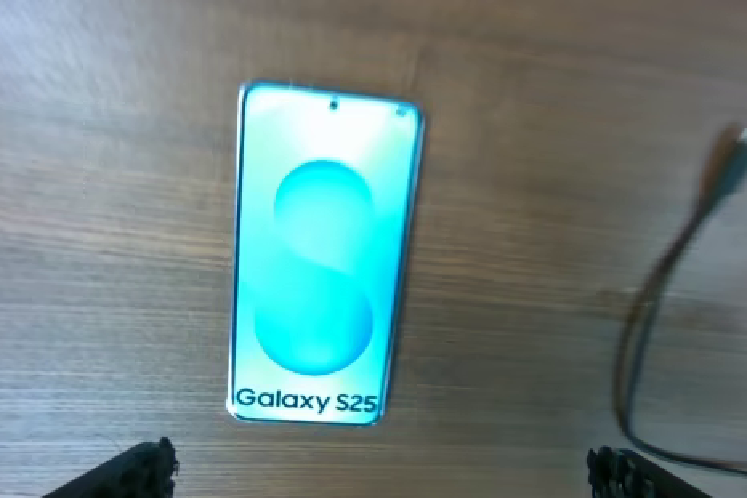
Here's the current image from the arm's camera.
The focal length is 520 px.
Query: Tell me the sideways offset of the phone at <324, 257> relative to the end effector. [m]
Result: Left: 0.027 metres
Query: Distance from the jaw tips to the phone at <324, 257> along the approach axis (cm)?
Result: About 12.8 centimetres
